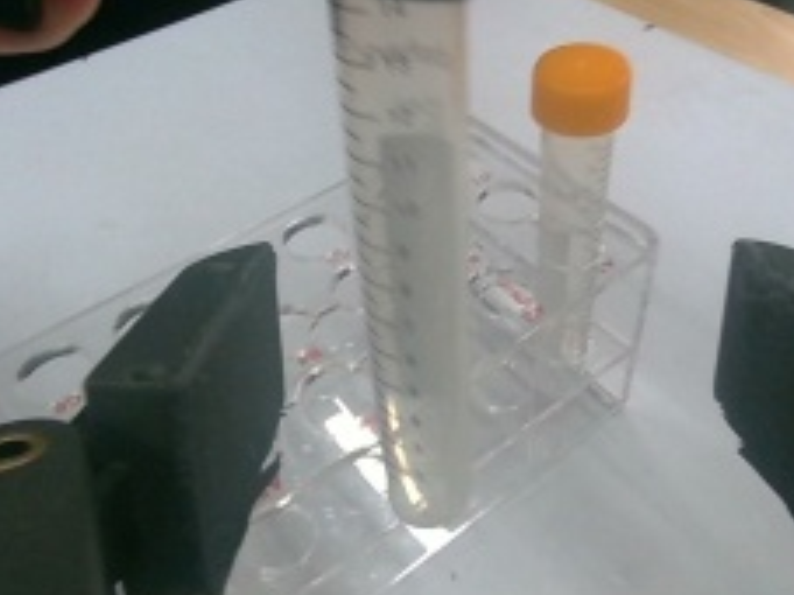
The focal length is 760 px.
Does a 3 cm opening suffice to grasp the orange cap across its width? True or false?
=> true
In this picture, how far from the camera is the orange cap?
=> It's 15.9 cm away.
